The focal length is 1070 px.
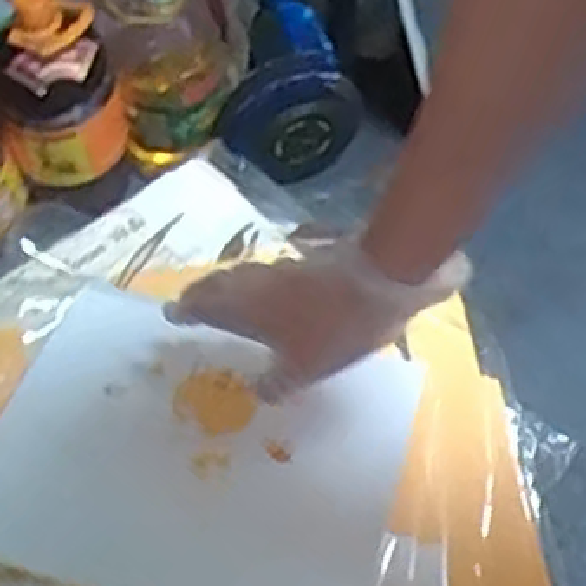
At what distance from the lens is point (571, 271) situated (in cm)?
157.5

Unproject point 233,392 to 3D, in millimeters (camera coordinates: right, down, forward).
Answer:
(-41, 69, 731)

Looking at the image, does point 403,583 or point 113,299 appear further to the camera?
point 113,299

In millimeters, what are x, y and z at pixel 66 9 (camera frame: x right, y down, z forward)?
(-319, -399, 1518)

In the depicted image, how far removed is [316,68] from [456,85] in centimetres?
112.6

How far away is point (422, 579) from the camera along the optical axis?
2.468ft

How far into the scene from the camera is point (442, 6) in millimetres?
1635

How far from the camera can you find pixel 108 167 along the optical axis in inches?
67.95

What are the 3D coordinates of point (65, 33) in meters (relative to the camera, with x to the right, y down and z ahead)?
(-0.324, -0.367, 1.527)

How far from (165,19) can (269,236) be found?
78.9 cm

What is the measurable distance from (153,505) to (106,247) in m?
0.299

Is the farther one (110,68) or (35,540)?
(110,68)

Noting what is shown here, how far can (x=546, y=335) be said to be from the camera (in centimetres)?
150.6

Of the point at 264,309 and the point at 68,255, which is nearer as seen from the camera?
the point at 264,309

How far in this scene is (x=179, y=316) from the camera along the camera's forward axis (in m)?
0.668

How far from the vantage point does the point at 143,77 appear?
5.655ft

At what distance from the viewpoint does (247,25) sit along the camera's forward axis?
1.639 metres

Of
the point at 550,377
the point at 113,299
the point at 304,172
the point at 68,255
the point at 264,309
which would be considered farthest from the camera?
the point at 304,172

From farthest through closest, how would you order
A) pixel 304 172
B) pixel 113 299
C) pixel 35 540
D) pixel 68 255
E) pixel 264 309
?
pixel 304 172 > pixel 68 255 > pixel 113 299 > pixel 35 540 > pixel 264 309

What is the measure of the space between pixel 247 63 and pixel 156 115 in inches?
9.67

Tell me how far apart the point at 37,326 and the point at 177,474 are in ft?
0.749

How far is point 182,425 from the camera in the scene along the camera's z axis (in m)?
0.696

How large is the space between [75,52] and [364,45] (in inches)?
17.43
